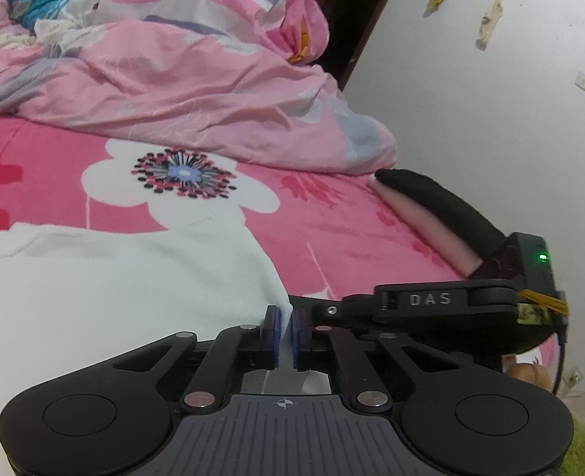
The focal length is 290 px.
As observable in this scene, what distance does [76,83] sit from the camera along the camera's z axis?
12.31 inches

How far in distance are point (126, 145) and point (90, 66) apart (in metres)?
0.203

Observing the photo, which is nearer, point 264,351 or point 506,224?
point 264,351

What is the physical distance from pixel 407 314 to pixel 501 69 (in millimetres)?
1591

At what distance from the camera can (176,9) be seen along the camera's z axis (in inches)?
19.44

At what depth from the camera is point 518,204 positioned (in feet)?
3.387

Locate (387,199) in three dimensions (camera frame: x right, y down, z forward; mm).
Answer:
(183, -75, 541)

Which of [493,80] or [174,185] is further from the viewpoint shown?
[493,80]

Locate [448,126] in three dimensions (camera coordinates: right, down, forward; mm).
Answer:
(822, -591, 1308)

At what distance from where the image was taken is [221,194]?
0.332 metres

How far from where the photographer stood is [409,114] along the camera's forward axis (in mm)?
1498

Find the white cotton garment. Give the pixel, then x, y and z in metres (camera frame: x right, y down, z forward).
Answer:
(109,286), at (-0.108, 0.028, 0.147)

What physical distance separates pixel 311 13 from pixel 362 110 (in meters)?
1.161

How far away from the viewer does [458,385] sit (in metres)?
0.059

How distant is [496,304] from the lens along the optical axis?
0.114 meters

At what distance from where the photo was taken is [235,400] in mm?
61

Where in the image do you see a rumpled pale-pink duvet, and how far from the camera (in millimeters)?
[168, 86], 412 millimeters

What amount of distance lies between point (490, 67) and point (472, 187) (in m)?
0.666

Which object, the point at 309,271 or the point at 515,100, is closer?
the point at 309,271

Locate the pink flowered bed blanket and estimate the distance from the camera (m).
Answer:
[324,231], 0.357 m
